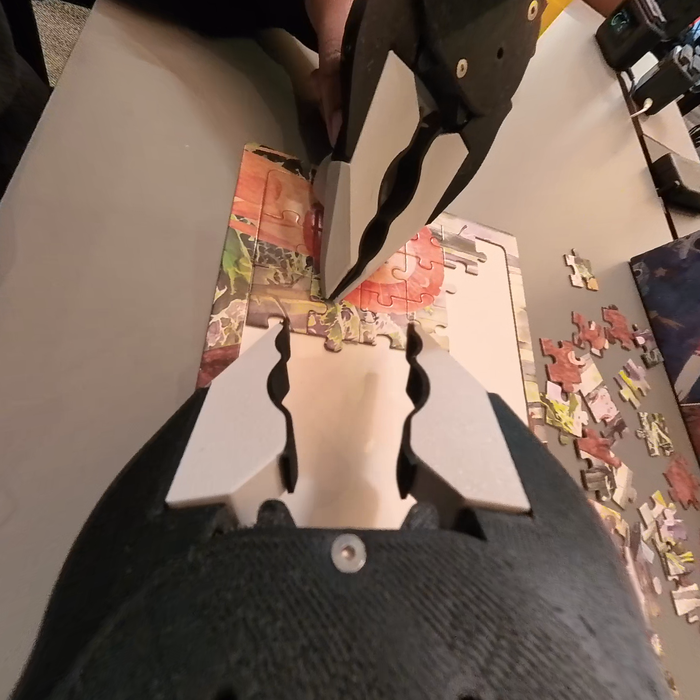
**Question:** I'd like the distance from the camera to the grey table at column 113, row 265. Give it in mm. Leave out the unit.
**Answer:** 134

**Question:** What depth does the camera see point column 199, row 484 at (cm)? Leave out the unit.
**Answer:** 6.4

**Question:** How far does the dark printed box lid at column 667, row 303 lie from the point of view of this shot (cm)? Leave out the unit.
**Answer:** 27.7

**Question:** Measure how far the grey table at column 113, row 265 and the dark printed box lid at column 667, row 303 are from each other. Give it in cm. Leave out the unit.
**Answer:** 43.2

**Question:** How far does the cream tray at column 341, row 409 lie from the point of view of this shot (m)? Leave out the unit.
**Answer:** 0.154

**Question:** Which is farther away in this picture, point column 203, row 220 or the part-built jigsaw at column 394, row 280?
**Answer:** part-built jigsaw at column 394, row 280

